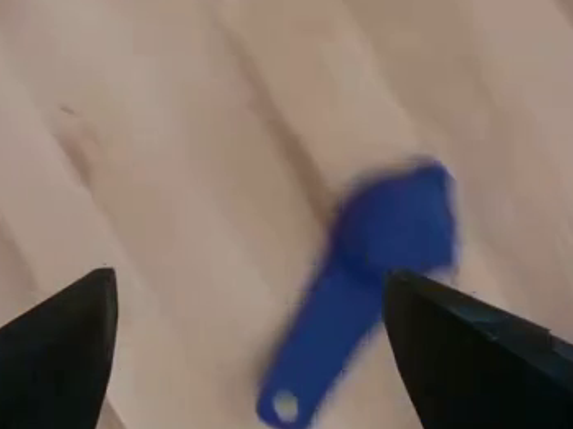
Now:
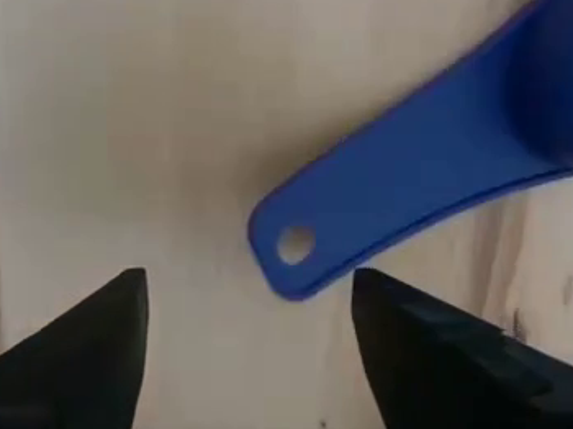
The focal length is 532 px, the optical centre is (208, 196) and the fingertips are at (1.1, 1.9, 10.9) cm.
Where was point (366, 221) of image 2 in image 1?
[320, 372]
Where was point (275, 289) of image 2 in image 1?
out of view
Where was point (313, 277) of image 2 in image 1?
[304, 419]
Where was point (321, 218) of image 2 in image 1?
[297, 380]
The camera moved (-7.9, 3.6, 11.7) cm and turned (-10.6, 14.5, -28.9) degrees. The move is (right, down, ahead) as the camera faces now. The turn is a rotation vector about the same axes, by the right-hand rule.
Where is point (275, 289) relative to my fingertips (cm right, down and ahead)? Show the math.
Same point in image 1: out of view, so can't triangulate
Depth by eye ~ 13.8 cm
Right of the camera = (x - centre x) * depth / focal length = (275 - 208) * 13.8 / 532 = 1.7 cm
Down from the camera = (y - centre y) * depth / focal length = (289 - 196) * 13.8 / 532 = 2.4 cm
From the fingertips = (right, down, depth) - fingertips = (1.7, 2.4, 13.8) - (1.1, 1.9, 10.9) = (0.6, 0.5, 2.9) cm
Would the fingertips close on that exact spot? no
